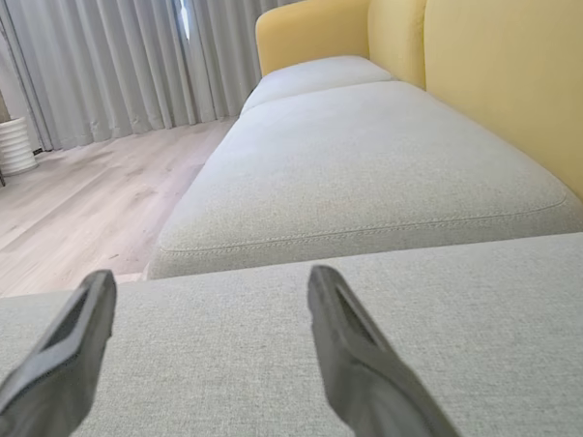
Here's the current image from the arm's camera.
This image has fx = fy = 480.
The spot at pixel x=187, y=71 — depth?
[A] 575 centimetres
[B] 359 centimetres
Answer: B
The white ribbed pot at x=11, y=144 — depth?
[A] 300 centimetres
[B] 463 centimetres
[C] 716 centimetres
[D] 1106 centimetres
Answer: A
The spot at pixel x=102, y=13 — depth?
[A] 345 centimetres
[B] 530 centimetres
Answer: A
